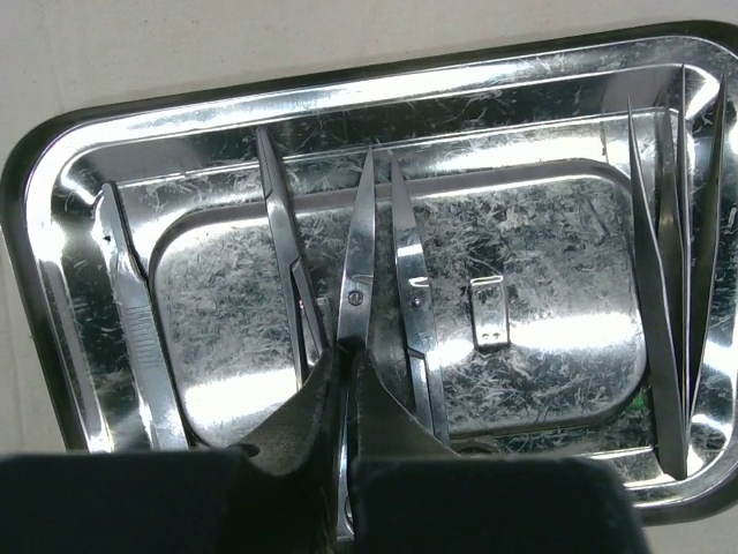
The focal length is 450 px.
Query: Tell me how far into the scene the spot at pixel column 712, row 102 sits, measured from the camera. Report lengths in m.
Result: 0.138
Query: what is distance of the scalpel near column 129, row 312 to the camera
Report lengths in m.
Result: 0.158
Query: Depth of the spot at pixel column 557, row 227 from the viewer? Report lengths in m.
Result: 0.149
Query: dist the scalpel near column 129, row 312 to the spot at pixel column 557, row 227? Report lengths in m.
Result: 0.150
